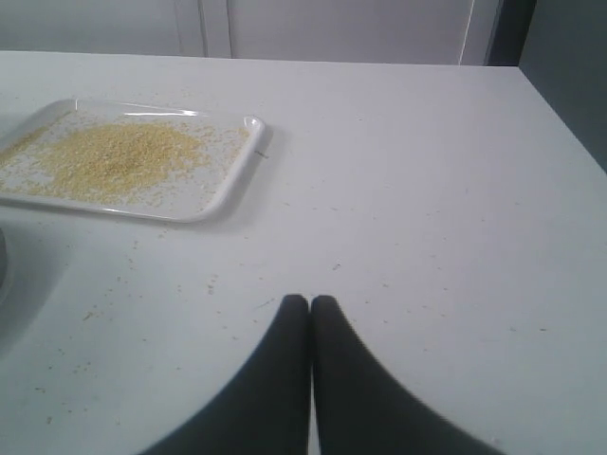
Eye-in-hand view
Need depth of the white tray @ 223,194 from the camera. It's roughly 40.9 cm from the lens.
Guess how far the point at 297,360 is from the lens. About 9.3 cm.
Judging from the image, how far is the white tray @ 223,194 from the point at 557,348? Close to 27.3 cm.
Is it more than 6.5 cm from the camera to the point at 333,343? Yes.
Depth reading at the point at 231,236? I'd say 37.2 cm.
